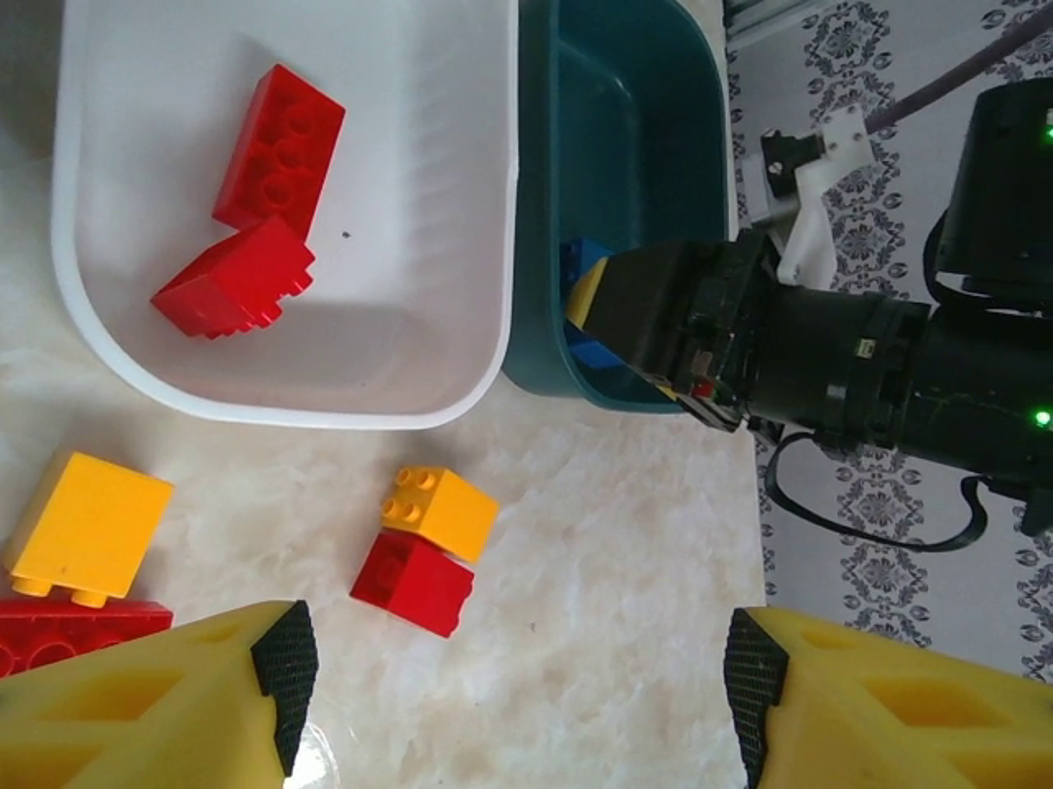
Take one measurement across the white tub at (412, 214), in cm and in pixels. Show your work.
Real size ~ 16.7 cm
Edge pixels: (51, 215), (512, 215)
Apparent size = 512 - 51 = 461 px
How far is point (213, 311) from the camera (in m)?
0.21
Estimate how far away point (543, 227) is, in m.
0.30
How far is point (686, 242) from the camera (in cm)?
27.0
